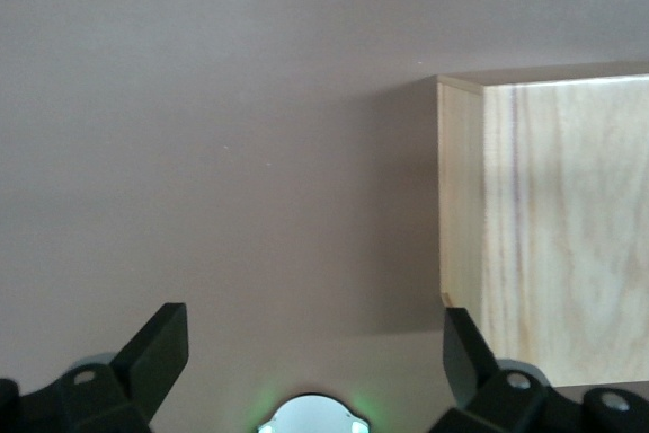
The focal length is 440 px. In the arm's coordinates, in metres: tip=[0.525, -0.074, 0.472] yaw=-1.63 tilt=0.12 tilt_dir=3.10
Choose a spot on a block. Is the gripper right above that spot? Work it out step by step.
Block: pixel (569, 168)
Where the gripper would land: (335, 140)
Gap right in the picture ≈ 0.231 m
Gap up in the picture ≈ 0.002 m
Picture right, in the arm's axes = (cos(yaw), sin(yaw)) = (cos(-1.63), sin(-1.63)) = (-0.059, -0.998)
Picture up, in the arm's axes = (-sin(yaw), cos(yaw)) = (0.998, -0.059)
Move = gap right · picture right + gap up · picture up = 0.231 · (-0.059, -0.998) + 0.002 · (0.998, -0.059) = (-0.012, -0.231) m
Target = tip + move = (0.525, -0.074) + (-0.012, -0.231) = (0.513, -0.305) m
Distance to move = √((-0.012)² + (-0.231)²) = 0.231 m
Lined up (within 0.02 m)? 0.231 ≥ 0.02, so no
